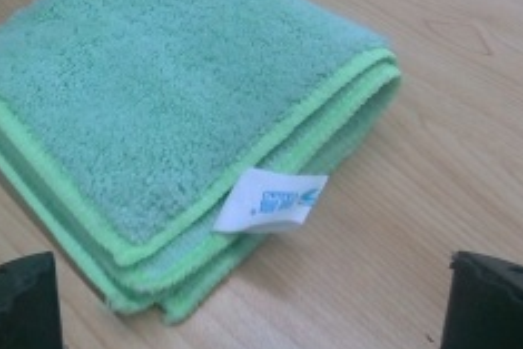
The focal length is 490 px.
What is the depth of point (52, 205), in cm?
15.6
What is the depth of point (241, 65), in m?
0.163
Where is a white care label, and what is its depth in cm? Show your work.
Position in the image: (272, 198)
Endpoints: (270, 172), (270, 230)
Size in pixels = 230 - 172 = 58 px
True size ≈ 1.7 cm
Distance from the camera = focal length * true size / size in pixels = 490 * 1.7 / 58 = 14.4 cm
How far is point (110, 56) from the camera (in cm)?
17.4
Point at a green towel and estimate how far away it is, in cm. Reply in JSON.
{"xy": [147, 87], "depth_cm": 16.3}
